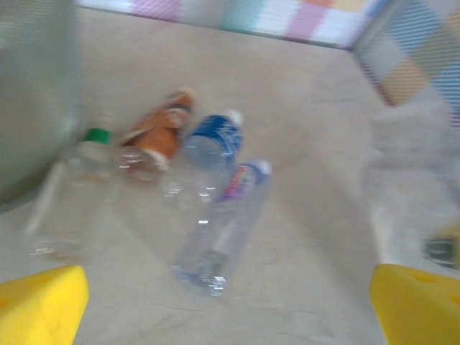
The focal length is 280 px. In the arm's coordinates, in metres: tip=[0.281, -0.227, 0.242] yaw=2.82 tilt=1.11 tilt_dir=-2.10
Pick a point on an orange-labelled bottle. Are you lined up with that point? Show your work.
Orange-labelled bottle: pixel (155, 137)
Spot straight below the gripper: (137, 339)
Gap right in the picture ≈ -0.022 m (measured in the arm's xy plane; from this camera angle, the point appears right of the landing spot)
Gap up in the picture ≈ 0.186 m
Picture right, in the arm's axes = (cos(yaw), sin(yaw)) = (cos(2.82), sin(2.82)) = (-0.949, 0.316)
Picture up, in the arm's axes = (-sin(yaw), cos(yaw)) = (-0.316, -0.949)
Move = gap right · picture right + gap up · picture up = -0.022 · (-0.949, 0.316) + 0.186 · (-0.316, -0.949) = (-0.038, -0.183) m
New position = tip + move = (0.281, -0.227) + (-0.038, -0.183) = (0.243, -0.410) m
Length of the move = √((-0.038)² + (-0.183)²) = 0.187 m
Lined up (within 0.02 m)? 0.187 ≥ 0.02, so no
